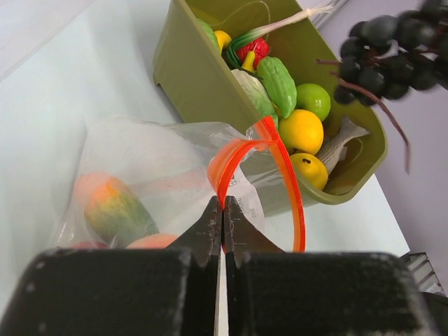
Input: Straight-line distance, the spot at pixel (402,227) to the red-orange zipper seen at (238,149) in centimetres?
Output: 76.7cm or so.
Input: If I'm looking through this camera, how far away is the red-orange zipper seen at (238,149) in centimetres?
Output: The red-orange zipper seen at (238,149) sits about 14.1cm away.
Input: The spot at pixel (133,229) from the spot at pixel (391,190), distance in centimetres?
Output: About 70.3cm apart.
Input: the depth at the spot at pixel (146,121) in centimetres?
Output: I'd say 42.2cm.
Input: For my depth test, please say which of the spot at pixel (133,229) and the spot at pixel (421,97) is the farther object.
Output: The spot at pixel (421,97) is farther.
